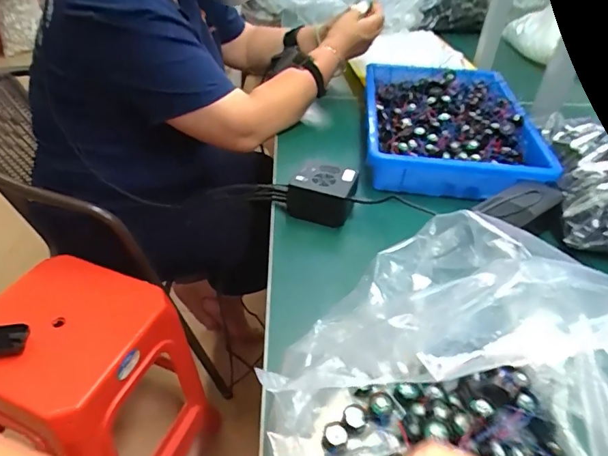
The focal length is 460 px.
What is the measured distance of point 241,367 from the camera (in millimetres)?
1209

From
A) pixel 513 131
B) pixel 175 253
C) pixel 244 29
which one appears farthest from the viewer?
pixel 244 29

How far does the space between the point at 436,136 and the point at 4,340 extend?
78.0 centimetres

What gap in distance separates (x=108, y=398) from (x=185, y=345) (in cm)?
22.4

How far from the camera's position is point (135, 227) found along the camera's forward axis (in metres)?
0.961

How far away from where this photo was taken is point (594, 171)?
1.947 feet

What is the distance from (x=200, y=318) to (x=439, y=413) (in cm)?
119.4

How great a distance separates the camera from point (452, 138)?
725 mm

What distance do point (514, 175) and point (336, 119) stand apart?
1.149ft

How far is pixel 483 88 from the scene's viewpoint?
2.725 feet

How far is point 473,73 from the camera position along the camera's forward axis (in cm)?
88.7

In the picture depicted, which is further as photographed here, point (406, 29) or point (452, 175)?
point (406, 29)

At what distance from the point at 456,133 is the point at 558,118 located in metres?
0.135

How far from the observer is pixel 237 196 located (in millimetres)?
697

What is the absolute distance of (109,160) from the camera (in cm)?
85.7

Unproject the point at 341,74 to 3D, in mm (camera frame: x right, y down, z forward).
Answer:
(70, -292, 890)

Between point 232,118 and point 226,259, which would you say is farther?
point 226,259

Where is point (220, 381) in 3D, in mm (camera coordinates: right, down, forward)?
(-215, 392, 1166)

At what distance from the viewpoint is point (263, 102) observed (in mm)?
804

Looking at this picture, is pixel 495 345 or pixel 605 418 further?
pixel 605 418

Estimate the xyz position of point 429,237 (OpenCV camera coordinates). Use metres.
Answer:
(0.126, 0.010, 0.481)

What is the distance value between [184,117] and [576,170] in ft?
1.910

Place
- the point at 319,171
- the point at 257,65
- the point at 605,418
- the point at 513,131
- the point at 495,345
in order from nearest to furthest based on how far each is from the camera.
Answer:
1. the point at 495,345
2. the point at 605,418
3. the point at 319,171
4. the point at 513,131
5. the point at 257,65
